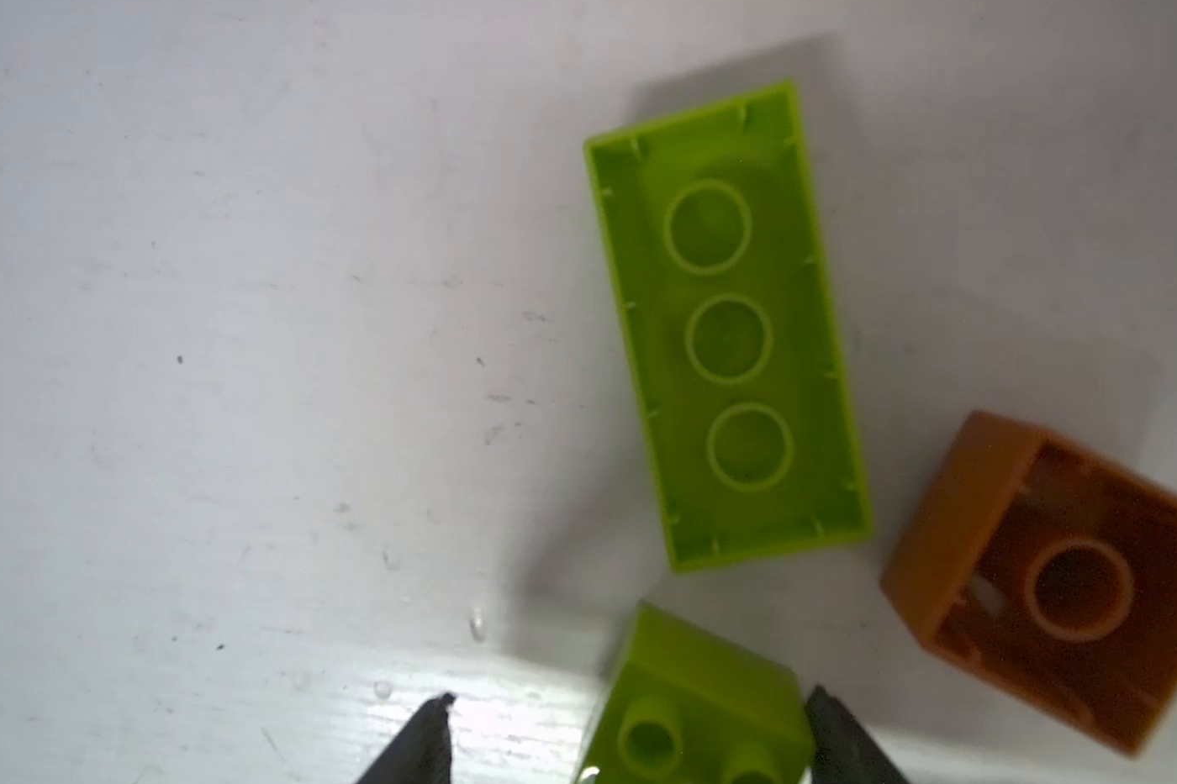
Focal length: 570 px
Question: If you walked around to the far side and faced the camera, would the lime-green studded plastic brick seen at 745,266 be on your right or left relative to the brown block seen at 1064,577?
Answer: right

Question: Spin the picture half a turn in its own plane. Which side of the lime-green studded plastic brick seen at 745,266 is the brown block seen at 1064,577 on then, left or right?
Answer: left

Question: If y grows downward from the top of the photo, does the brown block seen at 1064,577 have a smaller y than the lime-green studded plastic brick seen at 745,266?
Answer: no

